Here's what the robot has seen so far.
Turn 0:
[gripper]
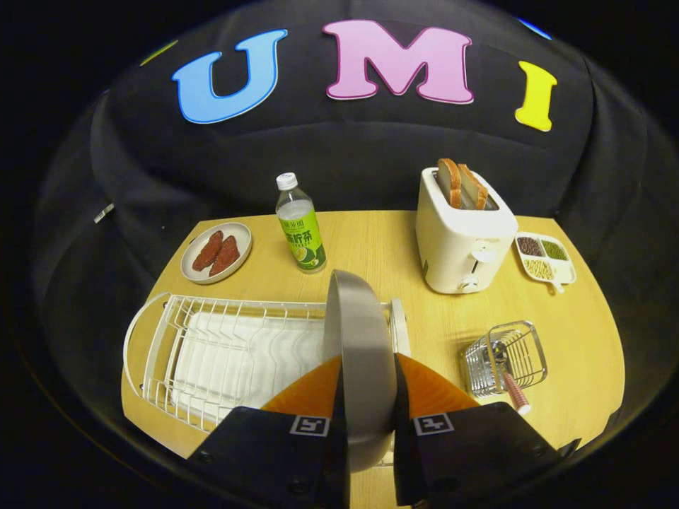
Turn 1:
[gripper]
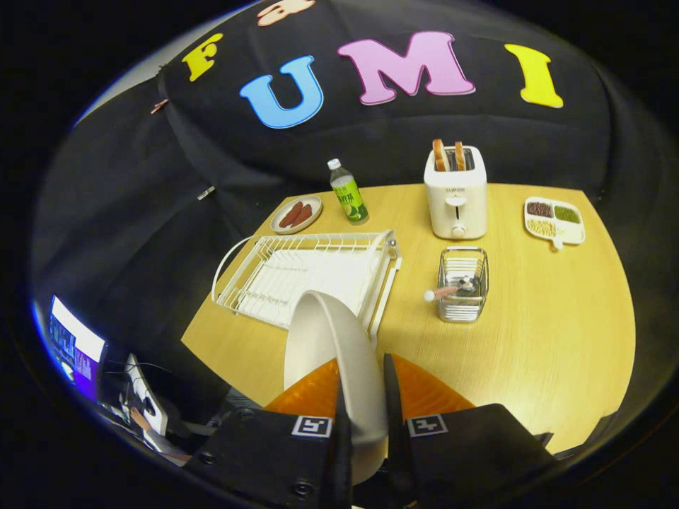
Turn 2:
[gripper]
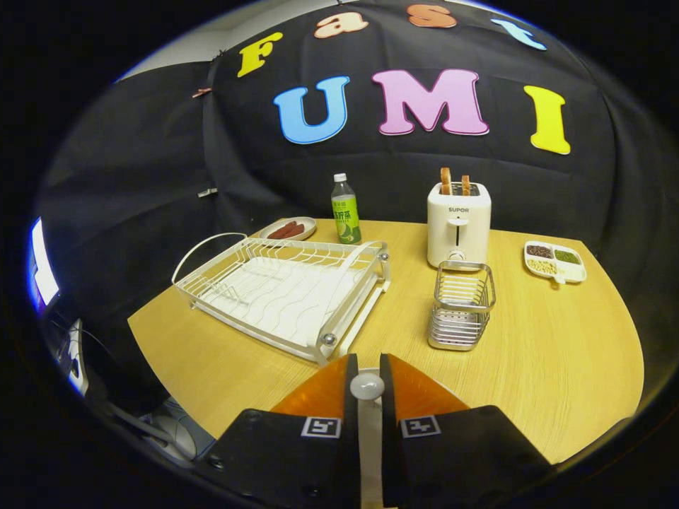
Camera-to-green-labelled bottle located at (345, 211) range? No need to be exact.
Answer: 54cm
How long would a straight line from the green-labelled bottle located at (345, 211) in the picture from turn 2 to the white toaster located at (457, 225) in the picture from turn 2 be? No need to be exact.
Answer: 27cm
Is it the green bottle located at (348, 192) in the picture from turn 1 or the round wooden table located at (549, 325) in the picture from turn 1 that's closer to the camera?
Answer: The round wooden table
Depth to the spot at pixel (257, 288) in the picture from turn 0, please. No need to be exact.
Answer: 42cm
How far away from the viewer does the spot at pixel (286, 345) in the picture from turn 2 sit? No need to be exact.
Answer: 28cm
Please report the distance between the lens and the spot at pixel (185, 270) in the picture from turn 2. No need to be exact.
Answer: 94cm
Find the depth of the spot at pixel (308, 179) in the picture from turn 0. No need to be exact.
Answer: 56cm
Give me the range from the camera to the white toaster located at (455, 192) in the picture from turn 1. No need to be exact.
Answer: 36cm
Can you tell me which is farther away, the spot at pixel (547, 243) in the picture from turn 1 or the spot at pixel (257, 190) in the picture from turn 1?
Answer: The spot at pixel (257, 190) in the picture from turn 1
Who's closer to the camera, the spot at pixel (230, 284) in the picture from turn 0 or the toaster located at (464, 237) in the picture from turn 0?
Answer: The toaster located at (464, 237) in the picture from turn 0
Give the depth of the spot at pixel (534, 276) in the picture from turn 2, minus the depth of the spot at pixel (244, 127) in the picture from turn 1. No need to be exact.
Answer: -37cm
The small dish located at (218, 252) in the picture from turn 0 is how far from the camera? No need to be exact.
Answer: 49cm
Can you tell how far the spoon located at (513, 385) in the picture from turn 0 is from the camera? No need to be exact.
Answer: 14cm
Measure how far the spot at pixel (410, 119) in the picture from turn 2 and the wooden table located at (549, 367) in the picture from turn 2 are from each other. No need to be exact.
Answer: 76cm
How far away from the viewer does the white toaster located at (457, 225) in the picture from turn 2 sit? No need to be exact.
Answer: 35cm
